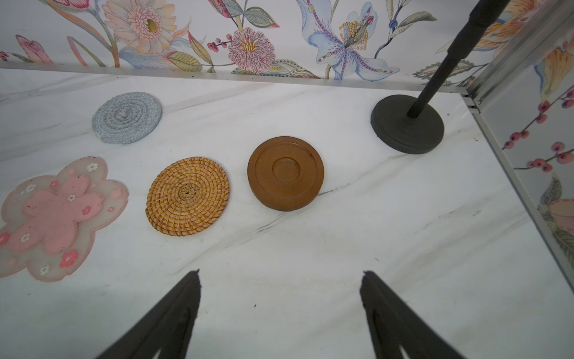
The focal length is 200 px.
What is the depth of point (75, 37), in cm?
38.6
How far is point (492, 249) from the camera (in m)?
0.249
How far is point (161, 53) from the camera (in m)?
0.402
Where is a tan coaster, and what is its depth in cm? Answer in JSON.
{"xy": [188, 195], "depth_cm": 27.0}
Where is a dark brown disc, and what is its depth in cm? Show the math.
Pixel: (285, 171)
Opposite edges: (249, 184), (322, 162)
Span in the image = sqrt((322 - 249)^2 + (184 - 162)^2) = 76 px
Real span ≈ 10.8 cm
Depth = focal length * real span / span in the image = 200 * 10.8 / 76 = 28.4 cm
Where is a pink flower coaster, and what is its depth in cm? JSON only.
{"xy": [56, 210], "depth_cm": 25.8}
